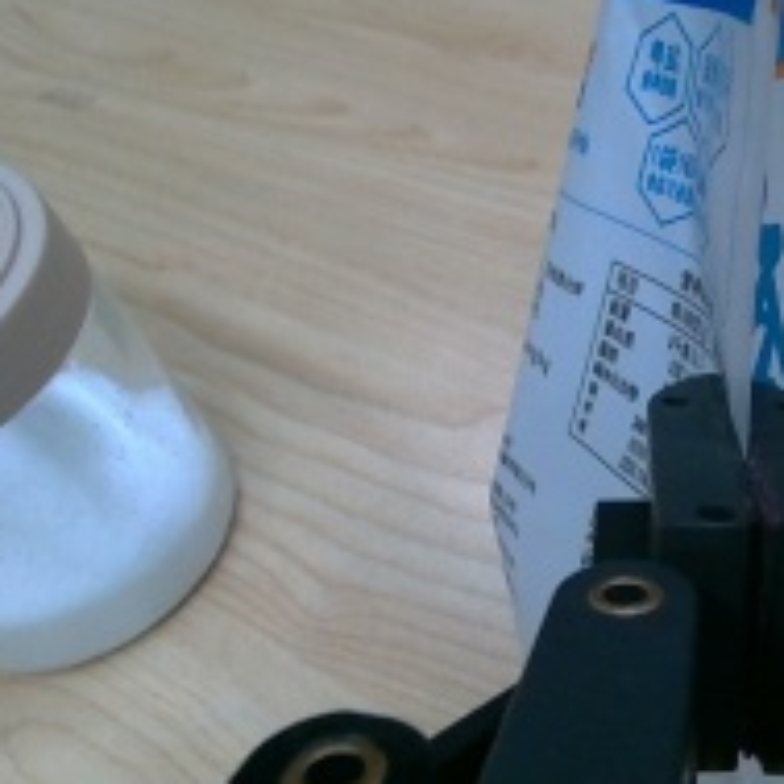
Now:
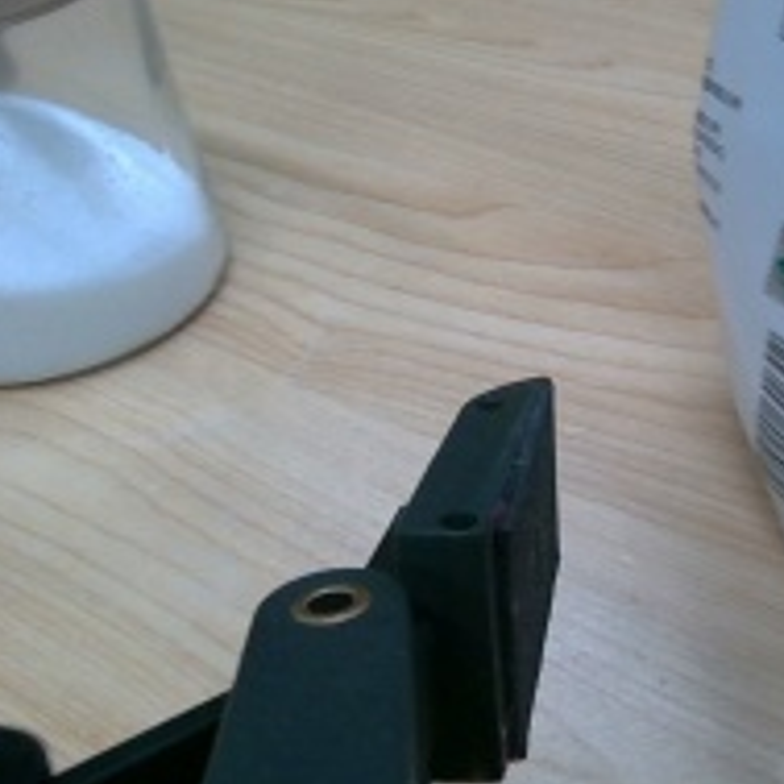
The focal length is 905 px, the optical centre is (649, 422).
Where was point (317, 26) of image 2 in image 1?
[321, 154]
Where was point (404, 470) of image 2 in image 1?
hidden
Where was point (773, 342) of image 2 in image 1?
hidden
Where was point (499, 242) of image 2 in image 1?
[494, 461]
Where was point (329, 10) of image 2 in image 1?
[333, 129]
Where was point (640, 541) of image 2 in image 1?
out of view
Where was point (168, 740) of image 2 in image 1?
on the gripper
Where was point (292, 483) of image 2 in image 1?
out of view
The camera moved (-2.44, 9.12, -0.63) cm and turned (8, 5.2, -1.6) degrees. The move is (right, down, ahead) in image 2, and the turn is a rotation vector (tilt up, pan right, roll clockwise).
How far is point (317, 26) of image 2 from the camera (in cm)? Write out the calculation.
In image 1: (321, 154)
Lens distortion: small
Without the rotation = (321, 154) rotated by (-8, -5.2, 1.6) degrees = (243, 269)
Disparity in y = 269 − 26 = 243 px
Pixels from centre = 269 − 422 = -153 px
Depth = (focal length × move down − pixels from centre × move ahead) ÷ disparity = (905 × 9.12 − (-153) × (-0.63)) ÷ 243 = (8253.6 − 96.39) ÷ 243 = 8157.21 ÷ 243 = 33.6 cm
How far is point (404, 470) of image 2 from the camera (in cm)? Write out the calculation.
In image 1: hidden, so can't triangulate
Depth by eye ≈ 18.6 cm
